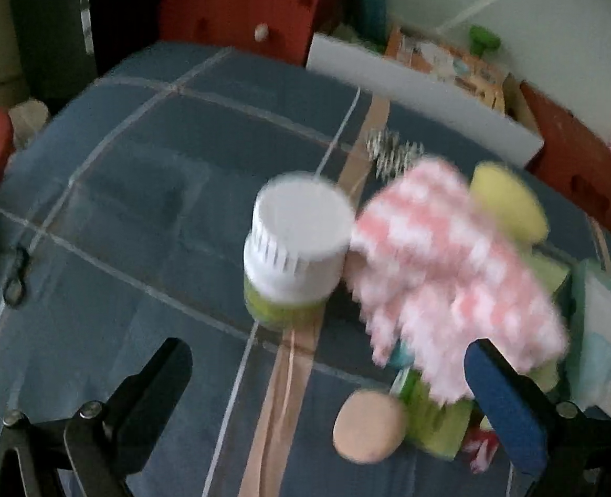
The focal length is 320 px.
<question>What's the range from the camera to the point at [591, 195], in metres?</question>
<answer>roughly 0.465 m</answer>
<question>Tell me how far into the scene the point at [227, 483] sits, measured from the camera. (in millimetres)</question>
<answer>roughly 159 mm</answer>
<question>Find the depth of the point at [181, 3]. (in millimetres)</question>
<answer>roughly 395 mm</answer>
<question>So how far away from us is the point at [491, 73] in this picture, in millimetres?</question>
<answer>roughly 477 mm</answer>
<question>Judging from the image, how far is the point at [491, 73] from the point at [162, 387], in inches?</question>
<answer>roughly 26.5 in</answer>
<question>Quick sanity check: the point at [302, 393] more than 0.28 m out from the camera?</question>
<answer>no</answer>
